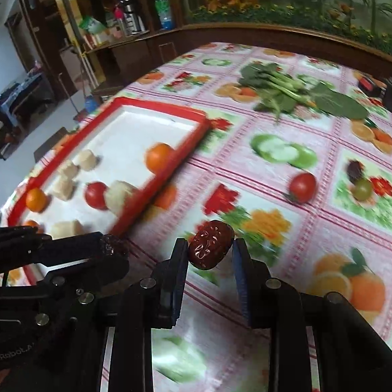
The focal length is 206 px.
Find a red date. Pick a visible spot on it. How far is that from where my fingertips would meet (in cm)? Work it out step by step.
Where the fingertips would meet: pixel (209, 248), depth ≈ 12.9 cm
Red date: pixel (210, 244), depth ≈ 11.0 cm
Ahead = object depth − fingertip depth = 11.0 − 12.9 = -1.9 cm
Right of the fingertips ≈ 0.0 cm
Down from the fingertips ≈ -0.7 cm
Distance = √(ahead² + right² + down²) = √((-1.9)² + 0.0² + (-0.7)²) = 2.0 cm
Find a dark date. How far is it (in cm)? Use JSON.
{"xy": [353, 168], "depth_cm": 18.9}
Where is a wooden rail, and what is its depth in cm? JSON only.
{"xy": [310, 40], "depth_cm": 76.5}
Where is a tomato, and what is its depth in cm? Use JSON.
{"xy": [302, 185], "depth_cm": 17.5}
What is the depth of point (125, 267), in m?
0.119
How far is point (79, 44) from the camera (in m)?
1.308
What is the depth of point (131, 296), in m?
0.068
